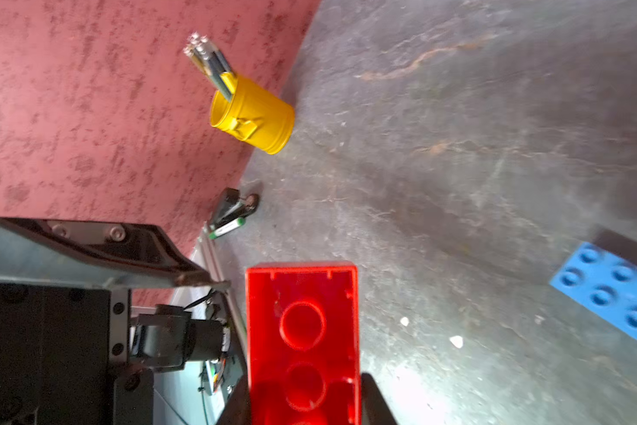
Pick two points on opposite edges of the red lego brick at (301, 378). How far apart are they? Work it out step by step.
Real size ≈ 3.0 cm
Edges: (249, 380), (358, 377)
Apparent size = √((358 - 249)² + (380 - 377)²) = 109 px
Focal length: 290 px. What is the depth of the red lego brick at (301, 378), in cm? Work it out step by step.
Depth = focal length · real size / apparent size = 290 · 3.0 / 109 = 8.0 cm
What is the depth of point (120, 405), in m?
0.14
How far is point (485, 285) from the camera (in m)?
0.23
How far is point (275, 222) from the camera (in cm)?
48.8
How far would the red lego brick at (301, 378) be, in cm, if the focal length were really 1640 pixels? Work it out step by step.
Depth = focal length · real size / apparent size = 1640 · 3.0 / 109 = 45.1 cm
